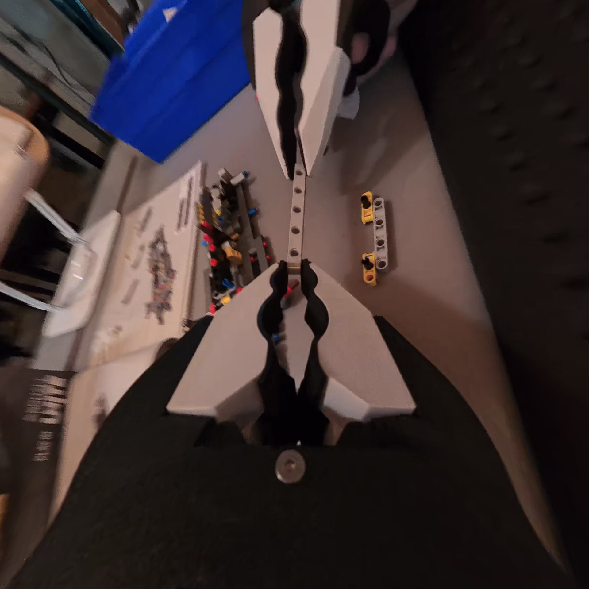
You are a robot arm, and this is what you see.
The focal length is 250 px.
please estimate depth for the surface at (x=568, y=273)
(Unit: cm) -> The camera is 10.1 cm from the surface at (x=568, y=273).
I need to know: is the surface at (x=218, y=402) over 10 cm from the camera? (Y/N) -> N.
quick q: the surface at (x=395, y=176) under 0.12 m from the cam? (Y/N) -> N.
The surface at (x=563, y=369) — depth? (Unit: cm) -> About 9.3 cm.
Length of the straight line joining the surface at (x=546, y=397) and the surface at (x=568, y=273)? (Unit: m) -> It's about 0.051 m.
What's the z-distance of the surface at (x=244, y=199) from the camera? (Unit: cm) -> It's 25.8 cm away.
